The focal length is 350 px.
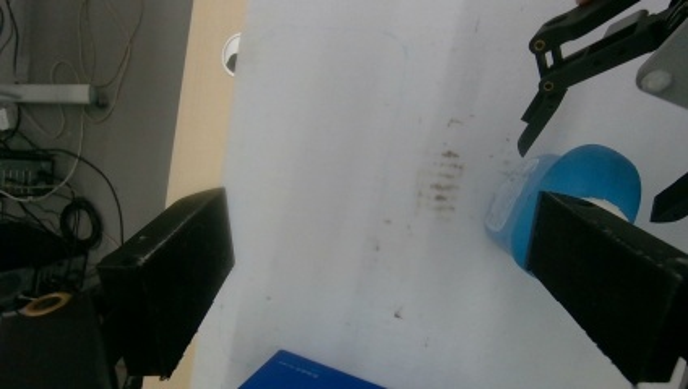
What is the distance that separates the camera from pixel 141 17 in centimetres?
127.3

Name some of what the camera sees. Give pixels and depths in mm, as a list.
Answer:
- bottle (584, 174): 190 mm

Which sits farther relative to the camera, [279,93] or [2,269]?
[2,269]

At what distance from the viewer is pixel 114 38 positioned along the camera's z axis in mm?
1308

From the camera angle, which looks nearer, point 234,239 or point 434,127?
point 434,127

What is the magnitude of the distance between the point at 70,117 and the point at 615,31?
5.665ft

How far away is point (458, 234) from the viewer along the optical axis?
1.181ft

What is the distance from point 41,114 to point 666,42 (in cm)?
188.5

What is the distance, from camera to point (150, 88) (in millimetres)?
1270

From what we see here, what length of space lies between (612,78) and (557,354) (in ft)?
0.867

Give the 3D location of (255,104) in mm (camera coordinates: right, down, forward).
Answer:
(-105, -107, 416)

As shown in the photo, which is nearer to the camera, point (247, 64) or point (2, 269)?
point (247, 64)

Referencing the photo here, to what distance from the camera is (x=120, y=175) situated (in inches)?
52.00

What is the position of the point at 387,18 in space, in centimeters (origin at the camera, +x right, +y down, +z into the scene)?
(4.5, -18.6, 37.0)

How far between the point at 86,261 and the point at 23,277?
21.3cm

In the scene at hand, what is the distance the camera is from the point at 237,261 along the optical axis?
0.433 meters

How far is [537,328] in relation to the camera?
34.3 cm

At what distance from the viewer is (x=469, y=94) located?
0.351m
